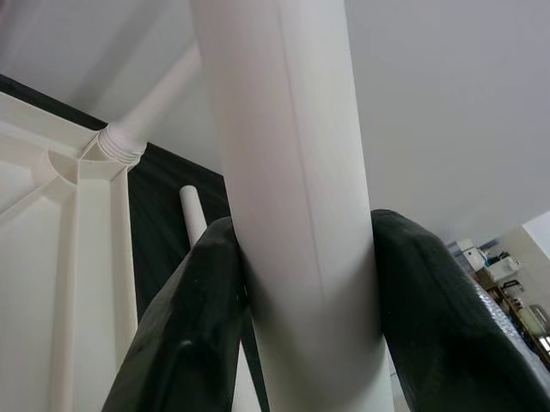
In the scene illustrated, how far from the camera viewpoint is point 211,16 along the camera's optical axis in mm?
69

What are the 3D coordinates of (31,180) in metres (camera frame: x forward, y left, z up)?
(0.313, 0.221, 0.023)

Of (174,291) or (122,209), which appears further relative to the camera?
(122,209)

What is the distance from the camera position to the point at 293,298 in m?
0.072

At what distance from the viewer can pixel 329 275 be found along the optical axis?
0.071 m

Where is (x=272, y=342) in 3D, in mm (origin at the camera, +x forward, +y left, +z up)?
(79, 1, -31)

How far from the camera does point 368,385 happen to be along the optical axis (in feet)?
0.258

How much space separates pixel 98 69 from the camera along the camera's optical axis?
447mm

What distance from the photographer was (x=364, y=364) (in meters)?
0.077

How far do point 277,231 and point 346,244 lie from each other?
0.015m

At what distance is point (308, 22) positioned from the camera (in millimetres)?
66

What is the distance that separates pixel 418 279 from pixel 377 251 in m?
0.016

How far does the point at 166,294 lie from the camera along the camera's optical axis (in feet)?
0.210

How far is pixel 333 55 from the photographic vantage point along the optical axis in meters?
0.069

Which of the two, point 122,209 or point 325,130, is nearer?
point 325,130

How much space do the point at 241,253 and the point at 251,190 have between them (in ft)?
0.050

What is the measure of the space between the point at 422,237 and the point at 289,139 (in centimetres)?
3.3

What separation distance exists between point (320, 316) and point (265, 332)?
15 mm

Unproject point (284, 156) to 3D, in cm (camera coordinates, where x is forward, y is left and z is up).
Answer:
(6.8, -0.1, 1.0)

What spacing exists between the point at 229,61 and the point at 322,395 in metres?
0.074
